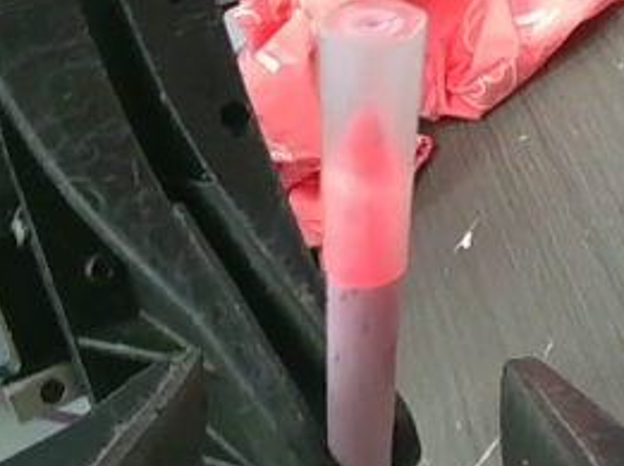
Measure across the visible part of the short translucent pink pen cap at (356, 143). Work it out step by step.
Actual span: about 1.2 cm
Edge pixels: (323, 143), (414, 143)
Span in pixels = 414 - 323 = 91 px
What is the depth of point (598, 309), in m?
0.43
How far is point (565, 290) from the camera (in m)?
0.45
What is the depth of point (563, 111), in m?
0.52
